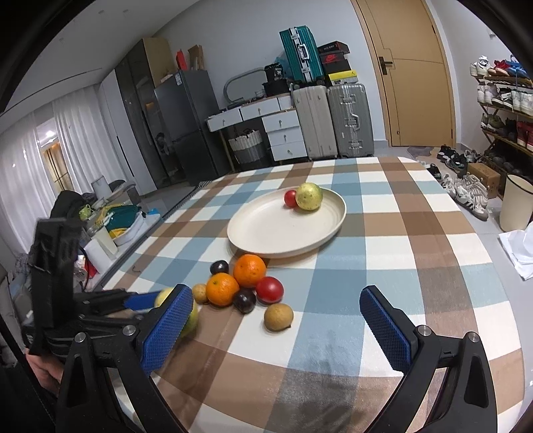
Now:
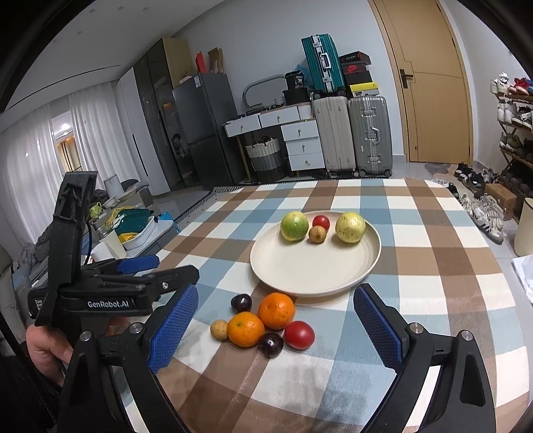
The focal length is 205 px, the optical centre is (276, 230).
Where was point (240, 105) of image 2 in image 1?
[221, 99]
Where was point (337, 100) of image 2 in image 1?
[317, 89]
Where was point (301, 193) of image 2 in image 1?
[278, 176]
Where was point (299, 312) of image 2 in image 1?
[272, 272]
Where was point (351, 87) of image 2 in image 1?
[330, 76]
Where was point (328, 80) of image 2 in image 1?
[307, 71]
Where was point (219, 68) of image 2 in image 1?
[199, 65]
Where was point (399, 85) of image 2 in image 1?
[379, 72]
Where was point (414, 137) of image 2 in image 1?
[395, 122]
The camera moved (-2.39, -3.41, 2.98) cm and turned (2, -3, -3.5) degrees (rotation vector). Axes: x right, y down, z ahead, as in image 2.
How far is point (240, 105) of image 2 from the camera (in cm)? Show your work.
In image 1: (221, 99)
Lens distortion: too large to triangulate
Depth by eye: about 217.6 cm
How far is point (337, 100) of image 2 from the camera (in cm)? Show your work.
In image 1: (317, 89)
Lens distortion: too large to triangulate
Depth by eye: about 142.3 cm
